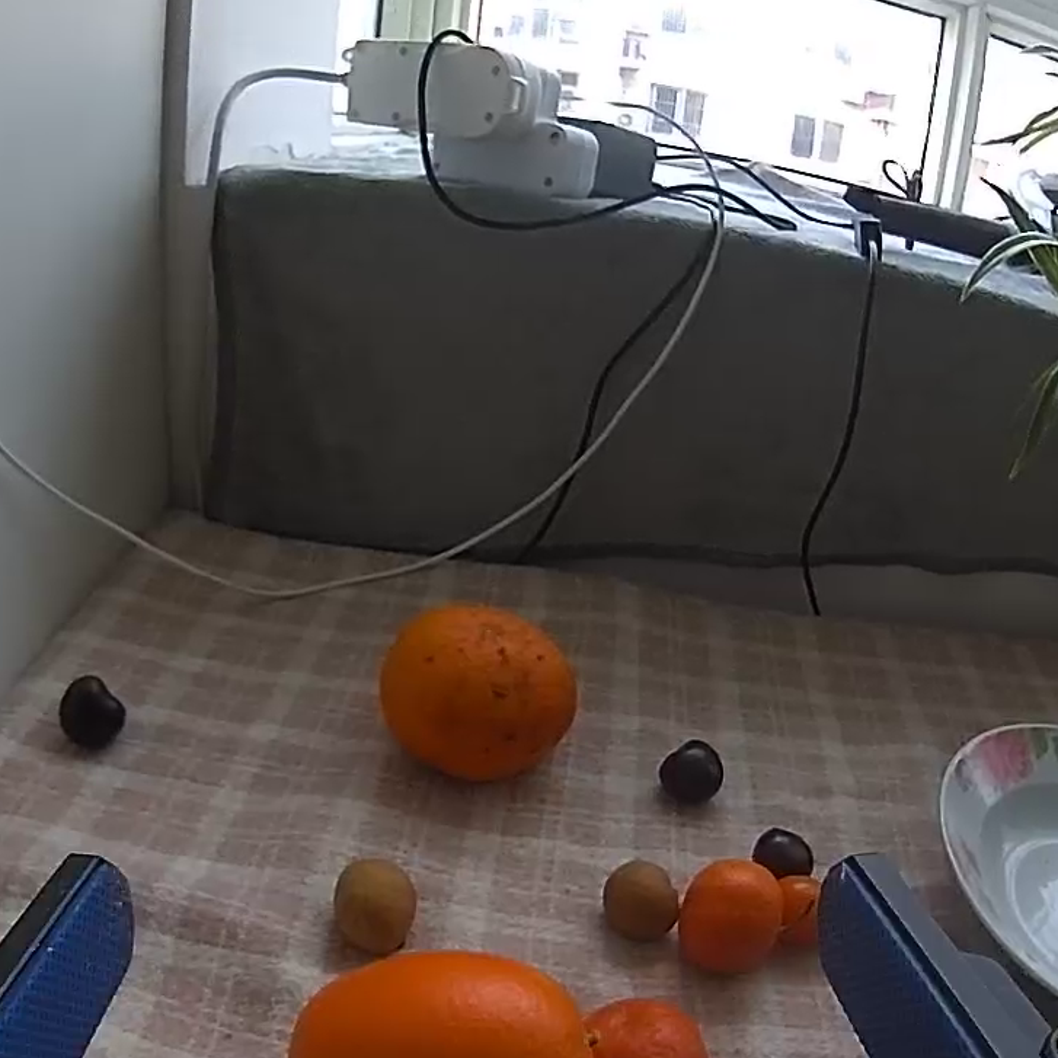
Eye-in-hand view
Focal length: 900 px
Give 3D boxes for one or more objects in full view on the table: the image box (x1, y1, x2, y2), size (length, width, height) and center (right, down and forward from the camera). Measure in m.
1. large orange fruit: [677, 859, 786, 974], [0.032, 0.023, 0.031], [0.064, 0.125, 0.260] m
2. brown longan fruit: [602, 860, 680, 943], [0.024, 0.018, 0.016], [0.038, 0.124, 0.274] m

